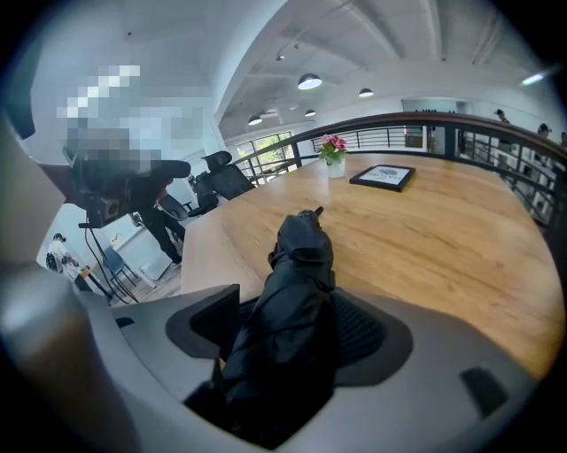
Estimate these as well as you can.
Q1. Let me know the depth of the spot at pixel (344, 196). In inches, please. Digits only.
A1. 12.5

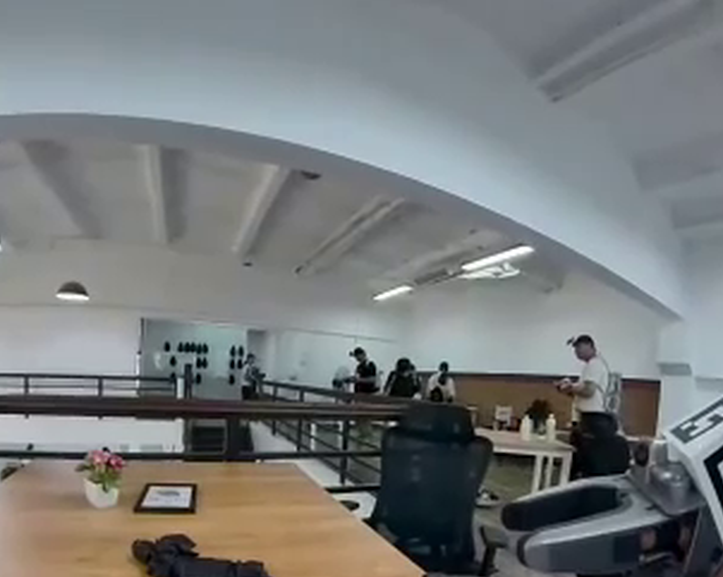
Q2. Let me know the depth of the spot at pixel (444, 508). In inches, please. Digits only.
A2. 51.6

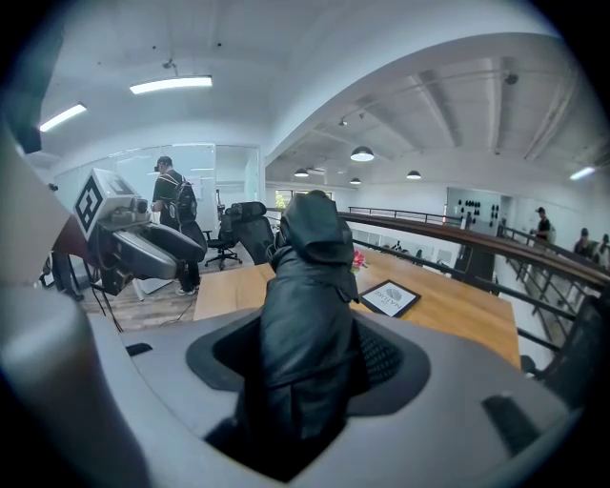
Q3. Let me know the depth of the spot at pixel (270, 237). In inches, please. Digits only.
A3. 59.7

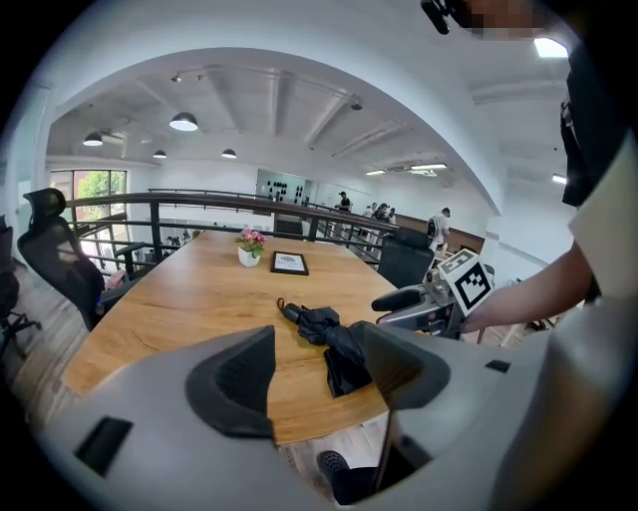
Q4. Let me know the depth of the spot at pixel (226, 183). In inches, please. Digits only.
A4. 194.7

